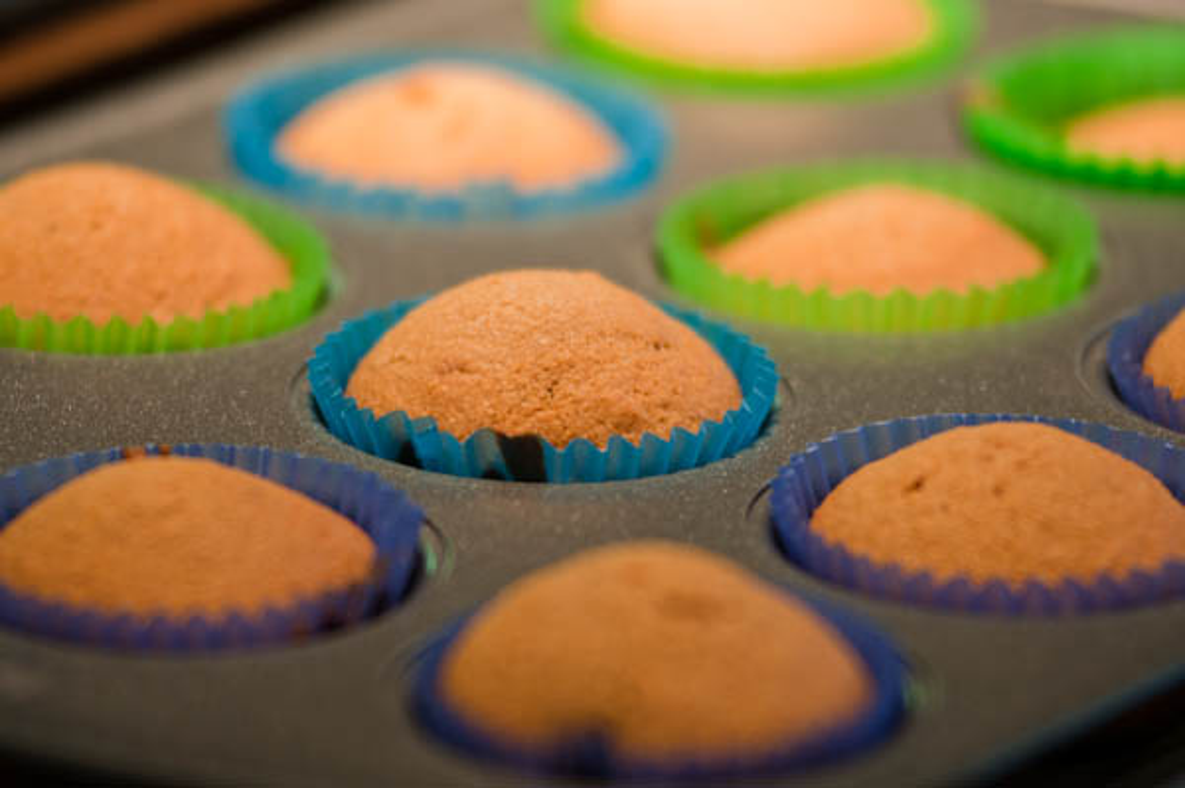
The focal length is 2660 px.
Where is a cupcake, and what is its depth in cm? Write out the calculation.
Location: (544, 382)
Opposite edges: (311, 374), (773, 390)
Size in the image = √((773 - 311)² + (390 - 374)²) = 462 px
Physical size ≈ 6.7 cm
Distance from the camera = focal length × physical size / size in the image = 2660 × 6.7 / 462 = 38.6 cm
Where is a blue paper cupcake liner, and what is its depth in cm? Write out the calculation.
Location: (530, 447)
Opposite edges: (320, 411), (763, 423)
Size in the image = √((763 - 320)² + (423 - 411)²) = 443 px
Physical size ≈ 6.3 cm
Distance from the camera = focal length × physical size / size in the image = 2660 × 6.3 / 443 = 37.8 cm
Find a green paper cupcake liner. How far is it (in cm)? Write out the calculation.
Location: (868, 307)
Opposite edges: (658, 247), (1097, 251)
Size in the image = √((1097 - 658)² + (251 - 247)²) = 439 px
Physical size ≈ 7.4 cm
Distance from the camera = focal length × physical size / size in the image = 2660 × 7.4 / 439 = 44.8 cm
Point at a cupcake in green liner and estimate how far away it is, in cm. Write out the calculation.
Location: (879, 247)
Opposite edges: (658, 243), (1097, 247)
Size in the image = √((1097 - 658)² + (247 - 243)²) = 439 px
Physical size ≈ 7.4 cm
Distance from the camera = focal length × physical size / size in the image = 2660 × 7.4 / 439 = 44.8 cm
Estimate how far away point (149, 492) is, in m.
0.344
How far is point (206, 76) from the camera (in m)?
0.532
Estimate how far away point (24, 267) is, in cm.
41.2
